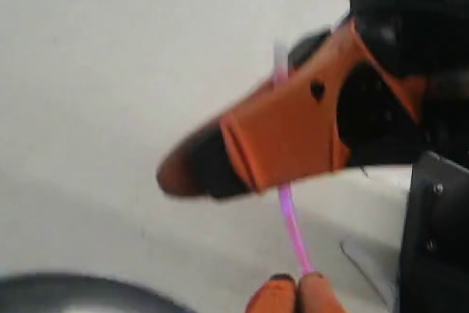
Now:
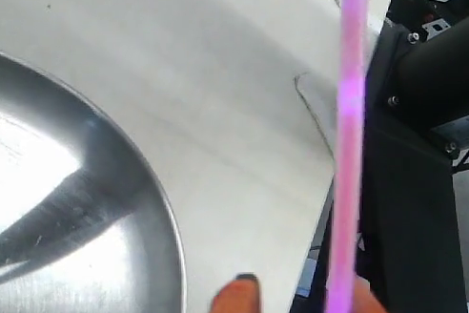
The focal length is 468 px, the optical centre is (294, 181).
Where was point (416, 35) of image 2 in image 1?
[440, 187]
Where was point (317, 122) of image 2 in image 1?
[368, 277]
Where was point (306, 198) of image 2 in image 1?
out of view
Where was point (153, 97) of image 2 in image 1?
[225, 285]
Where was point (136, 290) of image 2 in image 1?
out of view
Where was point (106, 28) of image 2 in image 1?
[184, 237]
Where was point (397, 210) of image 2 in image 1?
out of view
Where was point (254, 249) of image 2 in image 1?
out of view
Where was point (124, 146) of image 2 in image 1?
out of view
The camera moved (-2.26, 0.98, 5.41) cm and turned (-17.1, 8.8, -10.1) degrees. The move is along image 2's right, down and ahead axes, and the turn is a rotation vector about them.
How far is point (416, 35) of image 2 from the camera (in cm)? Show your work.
Same point in image 1: (440, 187)
Lens distortion: small
Without the rotation = (440, 187) rotated by (17.1, -8.8, 10.1) degrees = (377, 66)
Disparity in x = 377 − 416 = -39 px
Pixels from centre = 377 − 294 = 83 px
Depth = (focal length × move right − pixels from centre × move ahead) ÷ disparity = (468 × (-2.26) − 83 × 5.41) ÷ (-39) = (-1057.68 − 449.03) ÷ (-39) = -1506.71 ÷ (-39) = 38.6 cm
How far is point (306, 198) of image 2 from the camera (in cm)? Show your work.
Same point in image 1: out of view, so can't triangulate
Depth by eye ≈ 33.7 cm
